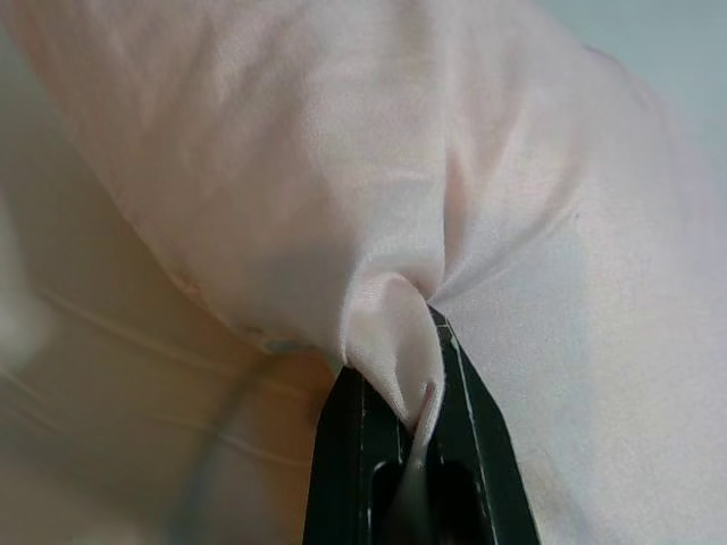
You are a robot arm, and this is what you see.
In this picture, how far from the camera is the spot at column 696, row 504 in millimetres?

108 mm

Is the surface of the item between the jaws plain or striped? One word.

Plain

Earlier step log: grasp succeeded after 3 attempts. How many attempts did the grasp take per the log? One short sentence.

The grasp took 3 attempts.

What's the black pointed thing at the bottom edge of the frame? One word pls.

Gripper

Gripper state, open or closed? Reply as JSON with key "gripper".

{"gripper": "closed"}

